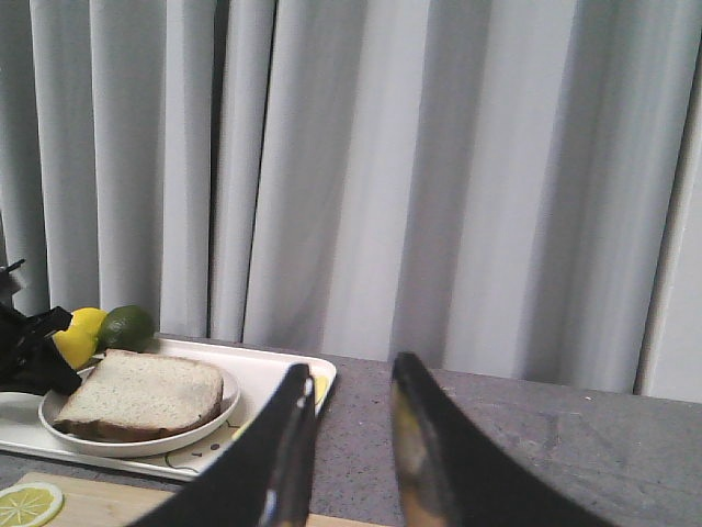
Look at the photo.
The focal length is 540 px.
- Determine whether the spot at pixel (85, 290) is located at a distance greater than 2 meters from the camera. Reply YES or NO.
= NO
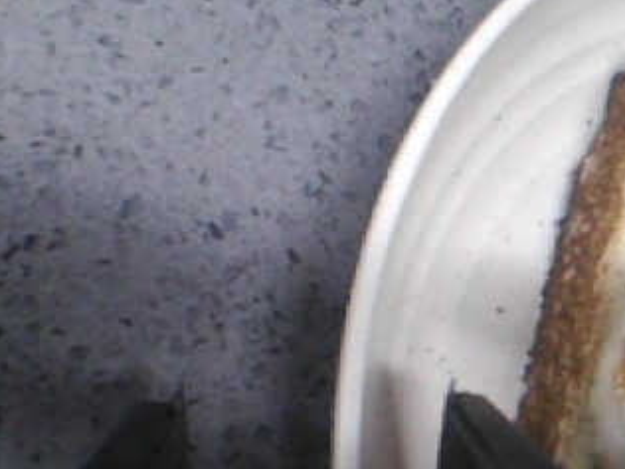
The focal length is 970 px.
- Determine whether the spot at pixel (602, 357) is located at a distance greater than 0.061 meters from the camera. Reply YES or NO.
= YES
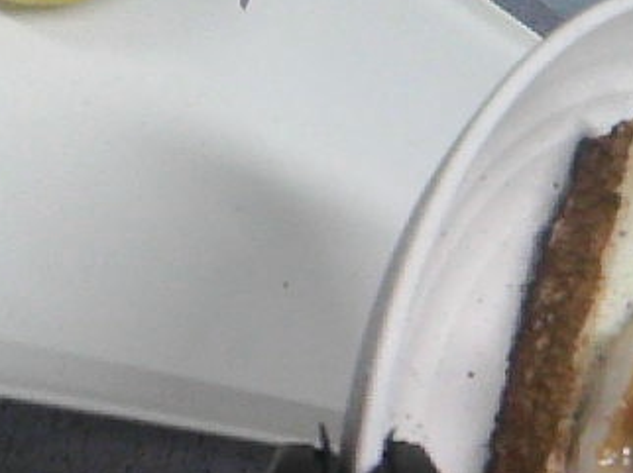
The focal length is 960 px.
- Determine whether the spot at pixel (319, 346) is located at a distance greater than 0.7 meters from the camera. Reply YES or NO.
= NO
